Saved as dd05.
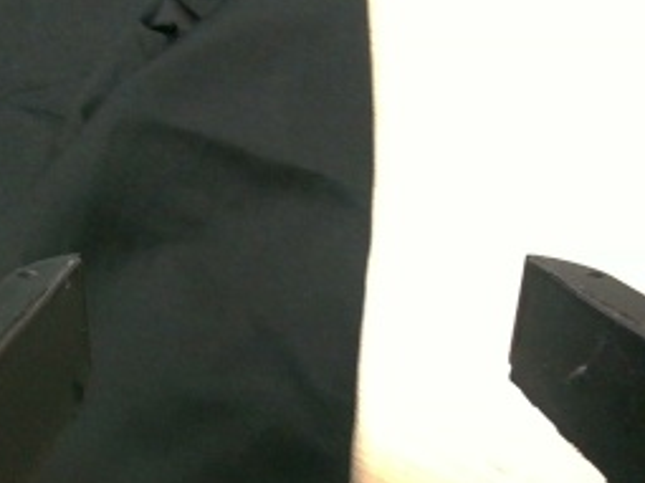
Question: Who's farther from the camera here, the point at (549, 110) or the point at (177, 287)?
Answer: the point at (549, 110)

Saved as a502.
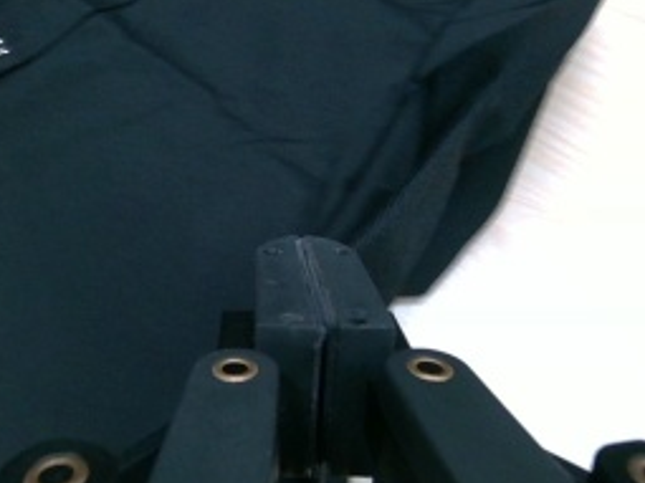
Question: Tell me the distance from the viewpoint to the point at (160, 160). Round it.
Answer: 21 cm

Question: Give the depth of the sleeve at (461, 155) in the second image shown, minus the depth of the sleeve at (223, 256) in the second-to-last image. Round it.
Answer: 7 cm

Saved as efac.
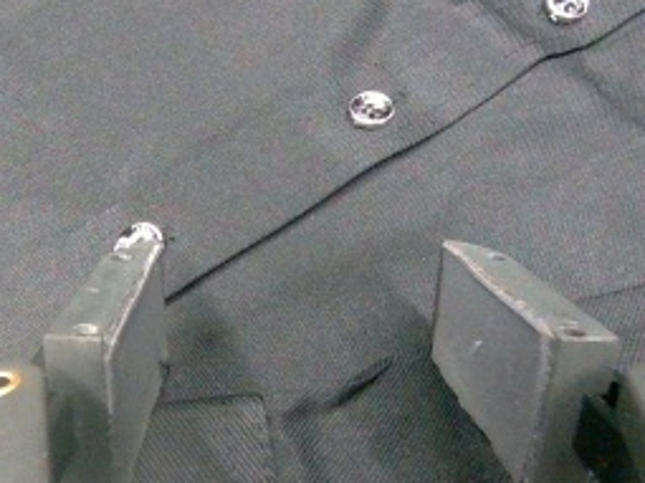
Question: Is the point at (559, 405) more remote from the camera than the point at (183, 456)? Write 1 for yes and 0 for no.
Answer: 0

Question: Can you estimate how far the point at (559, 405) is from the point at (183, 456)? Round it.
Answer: 6 cm

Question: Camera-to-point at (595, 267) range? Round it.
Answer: 12 cm

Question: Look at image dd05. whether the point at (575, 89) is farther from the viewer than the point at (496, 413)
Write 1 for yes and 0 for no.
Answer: 1

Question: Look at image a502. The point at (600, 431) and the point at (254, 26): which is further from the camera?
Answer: the point at (254, 26)

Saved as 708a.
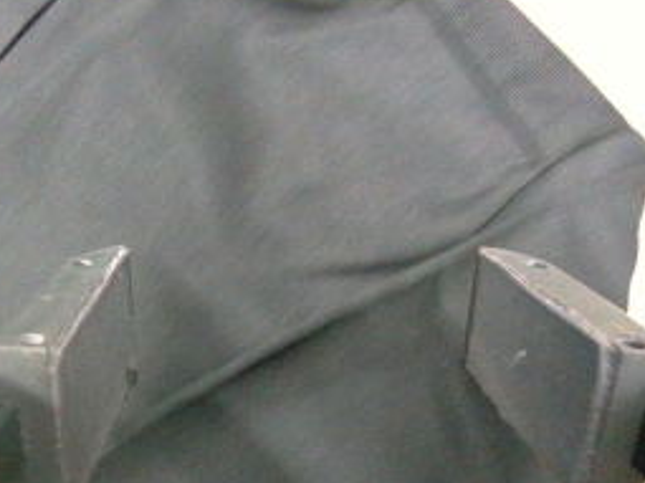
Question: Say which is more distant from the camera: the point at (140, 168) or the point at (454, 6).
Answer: the point at (454, 6)

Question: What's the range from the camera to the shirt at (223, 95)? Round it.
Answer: 13 cm

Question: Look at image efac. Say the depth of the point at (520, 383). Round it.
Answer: 7 cm

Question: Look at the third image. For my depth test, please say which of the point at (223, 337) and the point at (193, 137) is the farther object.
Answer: the point at (193, 137)

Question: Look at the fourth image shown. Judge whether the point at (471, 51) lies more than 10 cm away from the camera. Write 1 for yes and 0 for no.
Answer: 1

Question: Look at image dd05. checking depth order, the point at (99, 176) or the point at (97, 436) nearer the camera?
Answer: the point at (97, 436)

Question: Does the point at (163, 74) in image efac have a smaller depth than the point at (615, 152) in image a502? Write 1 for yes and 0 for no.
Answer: 1

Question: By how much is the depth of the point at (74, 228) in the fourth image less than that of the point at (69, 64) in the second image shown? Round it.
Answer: 11 cm

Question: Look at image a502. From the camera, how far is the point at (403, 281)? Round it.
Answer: 20 cm

